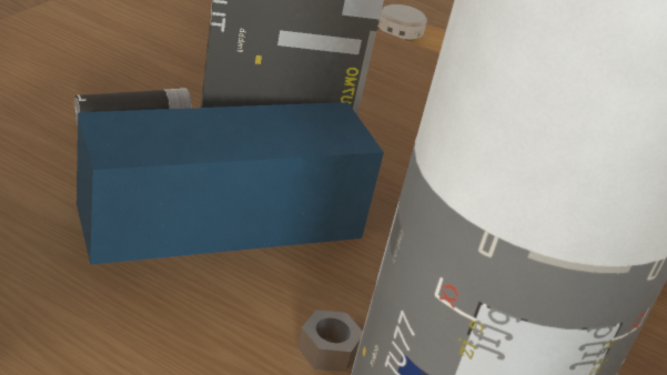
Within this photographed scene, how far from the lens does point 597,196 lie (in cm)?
23.6

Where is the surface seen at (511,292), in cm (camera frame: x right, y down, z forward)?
(5.1, 3.0, 25.8)

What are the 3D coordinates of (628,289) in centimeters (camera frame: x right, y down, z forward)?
(8.4, 2.9, 25.8)

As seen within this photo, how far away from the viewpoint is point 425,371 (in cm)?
28.8

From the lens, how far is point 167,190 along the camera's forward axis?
0.43 meters

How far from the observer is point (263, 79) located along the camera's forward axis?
0.50m

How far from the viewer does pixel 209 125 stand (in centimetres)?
45.5

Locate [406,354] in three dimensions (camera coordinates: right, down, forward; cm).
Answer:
(2.4, 5.5, 29.3)

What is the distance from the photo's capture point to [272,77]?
0.50 metres

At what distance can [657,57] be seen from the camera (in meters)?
0.21

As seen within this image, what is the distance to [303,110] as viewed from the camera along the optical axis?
1.593 feet

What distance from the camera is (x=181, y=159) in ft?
1.40
